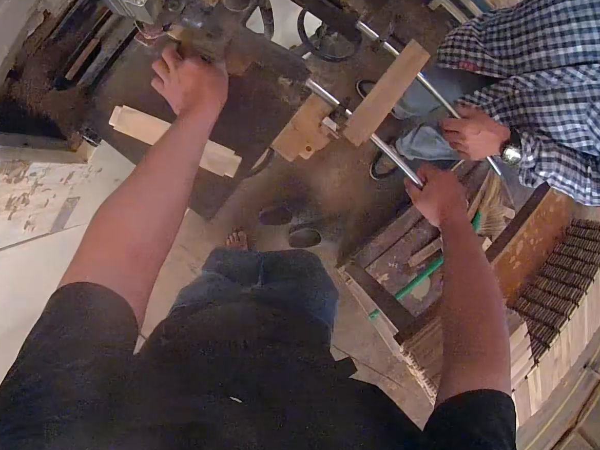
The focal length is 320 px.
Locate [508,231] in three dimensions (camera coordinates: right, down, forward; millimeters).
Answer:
(579, 16, 724)

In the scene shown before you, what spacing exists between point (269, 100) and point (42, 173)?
41.8 centimetres

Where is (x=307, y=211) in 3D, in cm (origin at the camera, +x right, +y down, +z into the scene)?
(3.2, -5.8, 133.6)

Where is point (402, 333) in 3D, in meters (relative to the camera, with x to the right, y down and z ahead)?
(0.273, 0.271, 0.743)

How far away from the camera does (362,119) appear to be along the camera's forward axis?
0.49 metres

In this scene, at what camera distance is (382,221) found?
1.36m

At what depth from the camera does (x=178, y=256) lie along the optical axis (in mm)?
1263

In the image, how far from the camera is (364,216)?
1.35m

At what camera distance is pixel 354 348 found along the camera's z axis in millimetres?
1569

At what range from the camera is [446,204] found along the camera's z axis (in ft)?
1.56

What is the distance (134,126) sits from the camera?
459 millimetres

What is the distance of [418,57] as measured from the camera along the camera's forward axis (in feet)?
1.60

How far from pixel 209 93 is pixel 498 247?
0.77 m

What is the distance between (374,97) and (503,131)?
336 mm

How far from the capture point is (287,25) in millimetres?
1102
